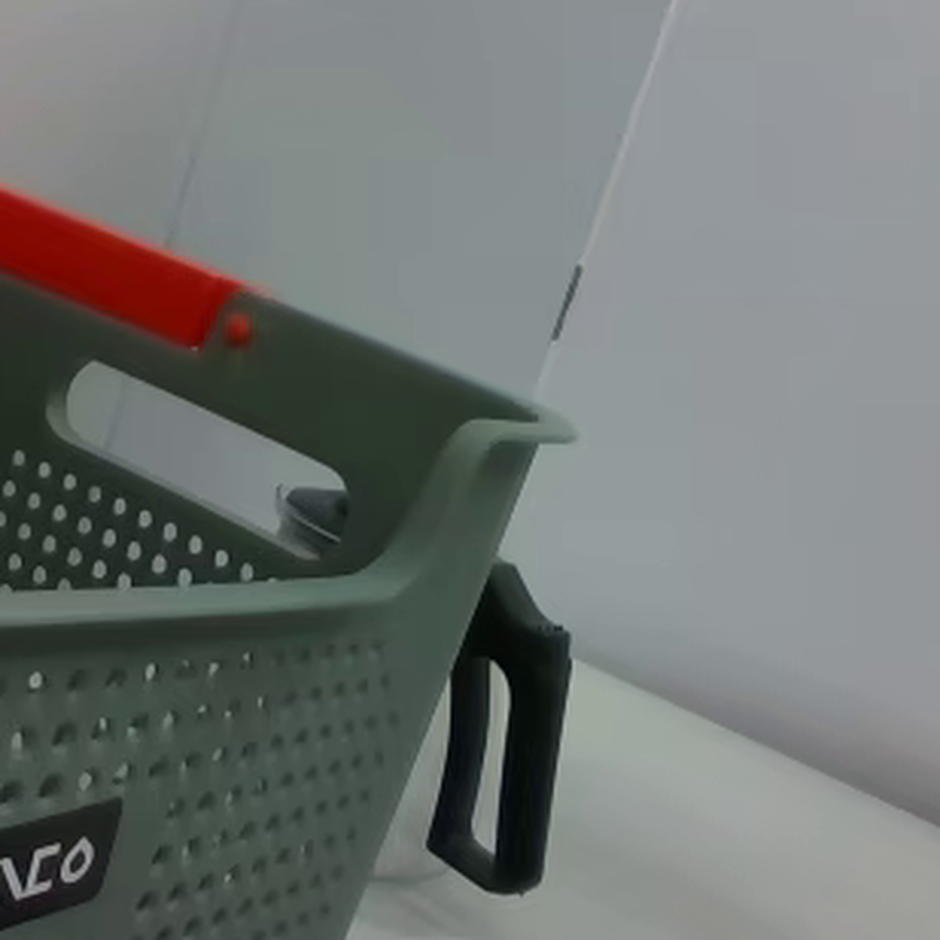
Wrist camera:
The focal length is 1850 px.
length (the black handle at (509, 637)) (centimetres) = 10
width of the black handle at (509, 637) (centimetres) = 4
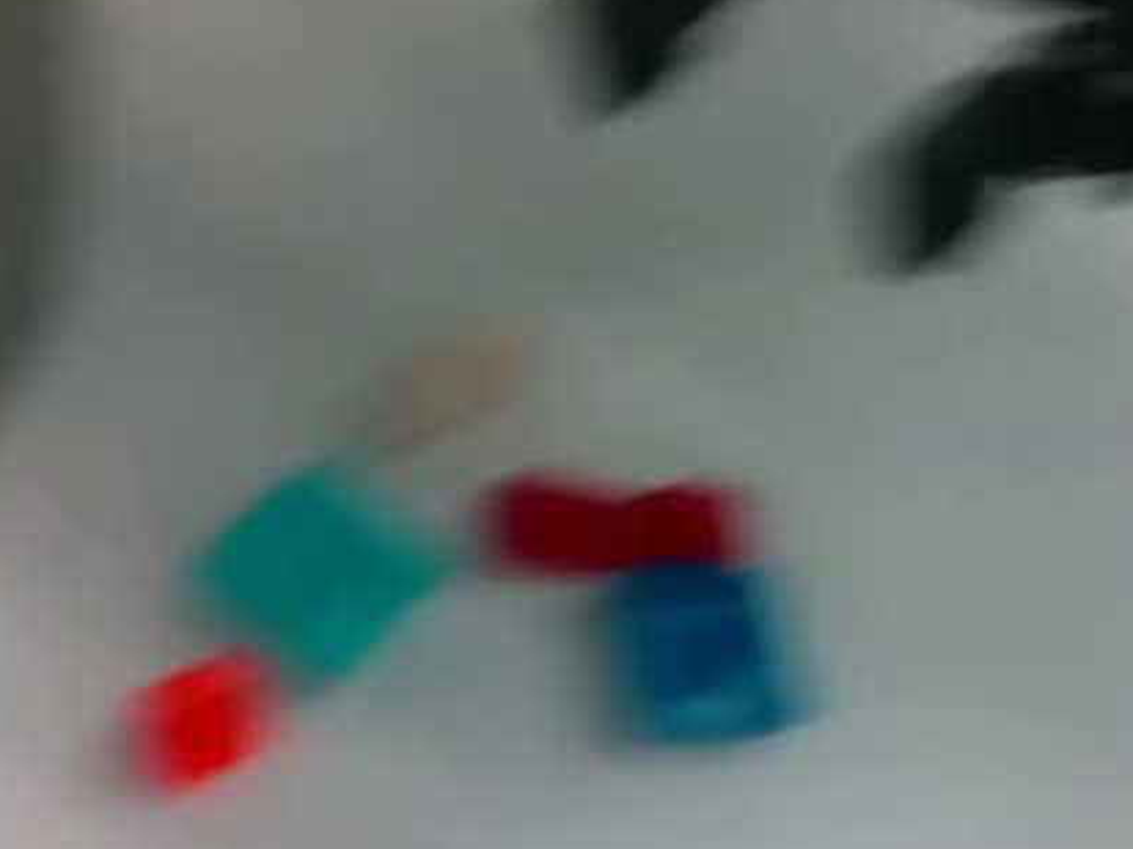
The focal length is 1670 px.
length (the small red cube at (204, 718)) (centimetres) = 3
width of the small red cube at (204, 718) (centimetres) = 2
